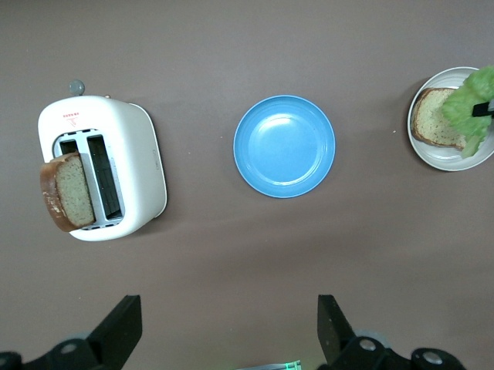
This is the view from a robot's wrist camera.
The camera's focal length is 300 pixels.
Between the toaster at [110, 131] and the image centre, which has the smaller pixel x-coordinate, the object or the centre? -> the object
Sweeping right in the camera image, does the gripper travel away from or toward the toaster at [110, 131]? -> away from
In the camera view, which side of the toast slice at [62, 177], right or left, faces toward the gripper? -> right
